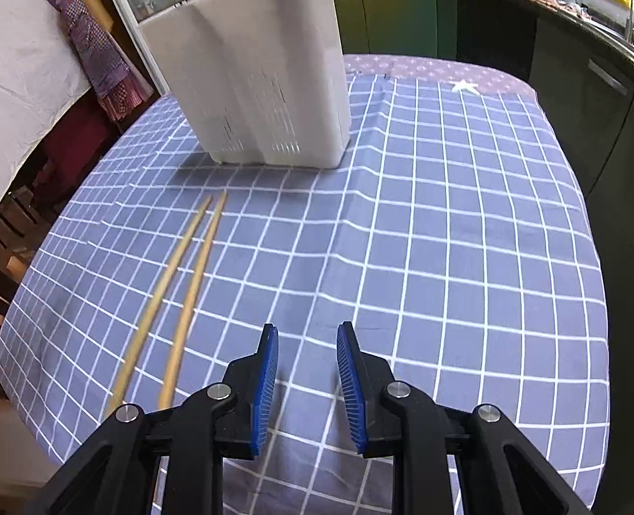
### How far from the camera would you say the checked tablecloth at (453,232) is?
19.0 cm.

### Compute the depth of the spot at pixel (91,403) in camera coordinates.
16.1 cm.

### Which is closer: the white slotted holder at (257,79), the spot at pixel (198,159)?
The white slotted holder at (257,79).

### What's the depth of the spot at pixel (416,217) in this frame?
20.1 cm.

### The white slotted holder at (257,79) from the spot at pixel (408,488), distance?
22.0 cm.

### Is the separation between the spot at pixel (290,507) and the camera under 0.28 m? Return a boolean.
True

